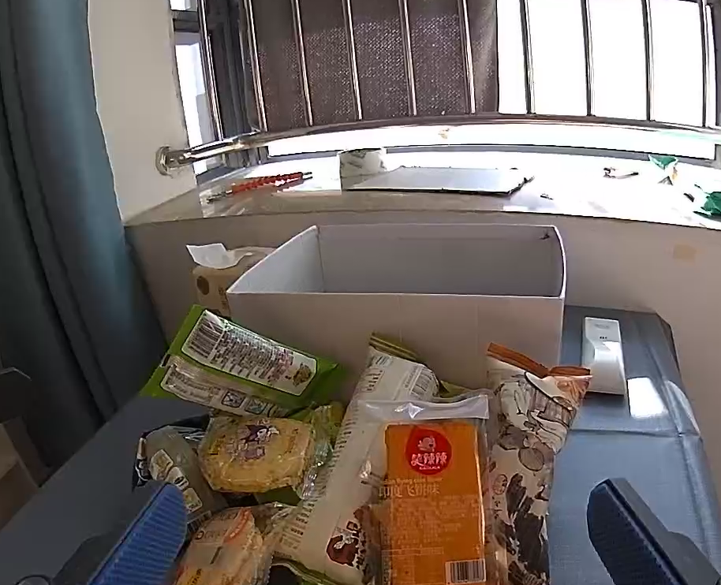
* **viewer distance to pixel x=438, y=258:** 55.9 centimeters
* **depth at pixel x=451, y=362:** 38.8 centimeters
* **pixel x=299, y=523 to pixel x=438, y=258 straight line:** 36.9 centimeters
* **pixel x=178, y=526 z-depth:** 9.7 centimeters
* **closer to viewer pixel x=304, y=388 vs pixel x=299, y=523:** pixel x=299, y=523
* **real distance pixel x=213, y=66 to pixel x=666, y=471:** 122.5 centimeters
